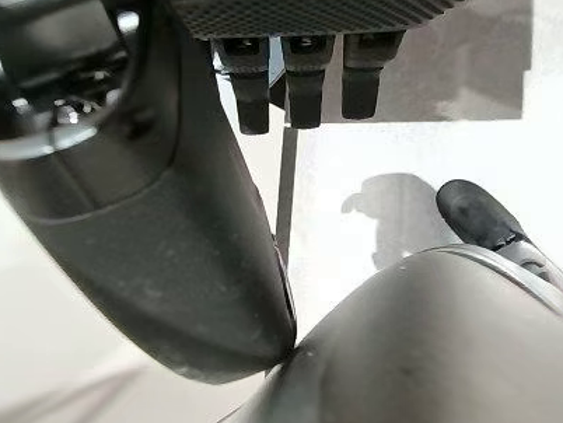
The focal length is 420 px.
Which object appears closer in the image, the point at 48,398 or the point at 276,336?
the point at 276,336

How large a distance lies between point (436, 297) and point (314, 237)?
607 millimetres

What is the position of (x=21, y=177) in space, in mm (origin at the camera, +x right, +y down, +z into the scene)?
(-29, -4, 47)

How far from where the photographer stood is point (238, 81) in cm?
15.3

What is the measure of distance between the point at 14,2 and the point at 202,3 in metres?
0.031

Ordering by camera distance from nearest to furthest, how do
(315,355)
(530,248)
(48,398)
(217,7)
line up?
(217,7) < (315,355) < (48,398) < (530,248)

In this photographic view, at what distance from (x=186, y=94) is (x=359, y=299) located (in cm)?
9.6

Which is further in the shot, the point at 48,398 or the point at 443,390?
the point at 48,398

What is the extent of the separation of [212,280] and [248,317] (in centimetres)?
1.4

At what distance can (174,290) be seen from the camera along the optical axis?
6.5 centimetres

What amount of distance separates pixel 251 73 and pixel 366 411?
0.369ft

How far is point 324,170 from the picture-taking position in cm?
73.6

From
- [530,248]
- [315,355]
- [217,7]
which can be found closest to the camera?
[217,7]

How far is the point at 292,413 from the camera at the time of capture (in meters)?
0.086

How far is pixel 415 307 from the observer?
0.388ft

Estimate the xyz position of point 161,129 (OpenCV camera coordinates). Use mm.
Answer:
(-14, -10, 50)

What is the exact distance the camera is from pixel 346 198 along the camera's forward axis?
2.334 feet

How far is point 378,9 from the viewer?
7.1cm

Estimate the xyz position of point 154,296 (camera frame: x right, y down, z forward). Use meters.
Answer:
(-0.019, 0.013, 0.065)

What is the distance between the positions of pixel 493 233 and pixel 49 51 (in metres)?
0.619

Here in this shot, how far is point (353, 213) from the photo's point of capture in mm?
704

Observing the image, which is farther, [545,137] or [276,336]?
[545,137]

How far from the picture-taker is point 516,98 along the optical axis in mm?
608
